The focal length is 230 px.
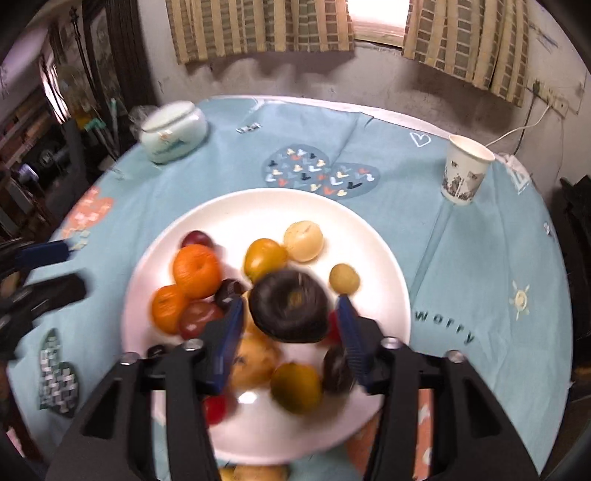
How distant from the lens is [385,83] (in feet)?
2.290

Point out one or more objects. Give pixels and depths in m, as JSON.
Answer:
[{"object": "white round plate", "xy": [258, 210], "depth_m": 0.246}, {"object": "dark round fruit", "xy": [288, 305], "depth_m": 0.106}]

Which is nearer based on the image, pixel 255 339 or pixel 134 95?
pixel 255 339

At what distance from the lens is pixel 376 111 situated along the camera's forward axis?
0.408 m

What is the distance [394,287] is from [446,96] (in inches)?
34.93

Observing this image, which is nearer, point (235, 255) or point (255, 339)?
point (255, 339)

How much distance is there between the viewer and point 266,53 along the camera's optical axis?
29.80 inches

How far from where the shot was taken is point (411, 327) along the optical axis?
0.587 ft

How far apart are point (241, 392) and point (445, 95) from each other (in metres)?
1.025

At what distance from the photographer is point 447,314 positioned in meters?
0.178

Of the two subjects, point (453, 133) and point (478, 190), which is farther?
point (453, 133)

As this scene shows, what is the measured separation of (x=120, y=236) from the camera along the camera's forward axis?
26.4 centimetres

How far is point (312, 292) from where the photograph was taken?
0.364 feet

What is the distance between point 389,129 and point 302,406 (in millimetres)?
433

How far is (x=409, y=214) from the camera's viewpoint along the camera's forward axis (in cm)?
25.4

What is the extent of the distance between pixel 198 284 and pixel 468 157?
12.50 inches

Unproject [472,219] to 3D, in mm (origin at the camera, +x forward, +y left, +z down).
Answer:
(241, -238, -29)

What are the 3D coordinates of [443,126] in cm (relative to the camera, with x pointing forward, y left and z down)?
(71.3, -60.8, -46.8)
